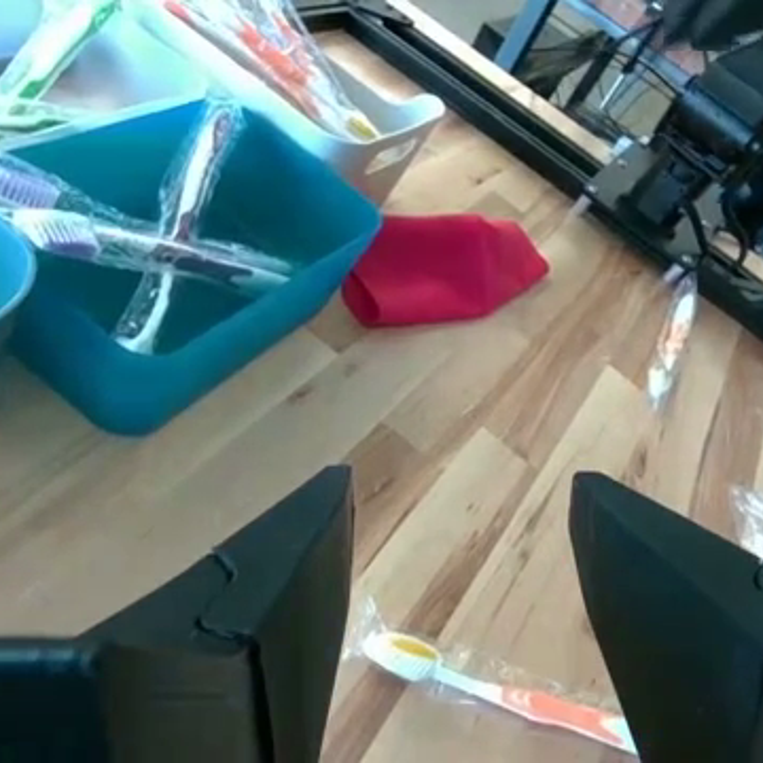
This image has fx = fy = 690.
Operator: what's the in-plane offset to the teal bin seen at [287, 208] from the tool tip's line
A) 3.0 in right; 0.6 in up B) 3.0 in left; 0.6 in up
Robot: B
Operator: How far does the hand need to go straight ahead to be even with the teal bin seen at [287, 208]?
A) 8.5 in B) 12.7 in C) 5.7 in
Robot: B
